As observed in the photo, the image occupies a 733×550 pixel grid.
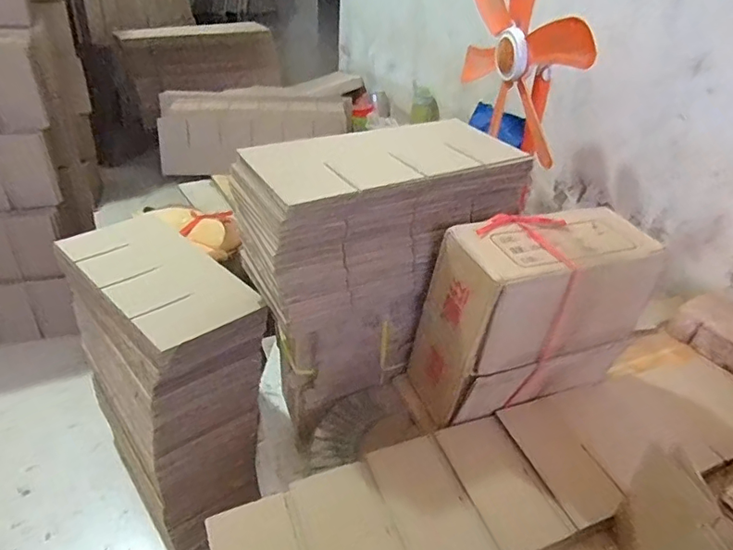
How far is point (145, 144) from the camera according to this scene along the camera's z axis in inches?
79.06

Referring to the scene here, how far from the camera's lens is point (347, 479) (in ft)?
2.026

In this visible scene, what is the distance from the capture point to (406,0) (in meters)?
1.811

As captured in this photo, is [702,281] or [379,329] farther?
[702,281]

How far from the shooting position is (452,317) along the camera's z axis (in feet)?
2.129

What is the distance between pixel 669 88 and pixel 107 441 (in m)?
1.405

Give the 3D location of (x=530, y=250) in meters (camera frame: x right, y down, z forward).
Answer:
(0.195, -0.029, 0.613)

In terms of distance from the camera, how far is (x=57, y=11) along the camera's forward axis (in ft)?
5.073

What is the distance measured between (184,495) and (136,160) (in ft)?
5.148

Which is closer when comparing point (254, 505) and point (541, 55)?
point (254, 505)

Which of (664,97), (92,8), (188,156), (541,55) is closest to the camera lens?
(541,55)

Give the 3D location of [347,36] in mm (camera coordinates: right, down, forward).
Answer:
(-78, -977, 2122)

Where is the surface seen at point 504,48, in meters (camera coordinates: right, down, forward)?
(0.279, -0.455, 1.042)

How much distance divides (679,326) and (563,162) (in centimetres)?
53.3

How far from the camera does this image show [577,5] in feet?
4.198

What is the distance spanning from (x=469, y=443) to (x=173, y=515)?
48.0 cm

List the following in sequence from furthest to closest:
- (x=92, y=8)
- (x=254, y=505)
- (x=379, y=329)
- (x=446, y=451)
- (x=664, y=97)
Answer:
(x=92, y=8), (x=664, y=97), (x=379, y=329), (x=446, y=451), (x=254, y=505)

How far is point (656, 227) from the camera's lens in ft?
3.684

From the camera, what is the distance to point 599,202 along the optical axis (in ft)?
4.172

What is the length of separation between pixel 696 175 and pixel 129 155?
73.31 inches

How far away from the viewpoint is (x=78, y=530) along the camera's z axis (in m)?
0.923

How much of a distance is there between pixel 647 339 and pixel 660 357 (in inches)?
1.70

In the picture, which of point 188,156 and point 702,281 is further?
point 188,156
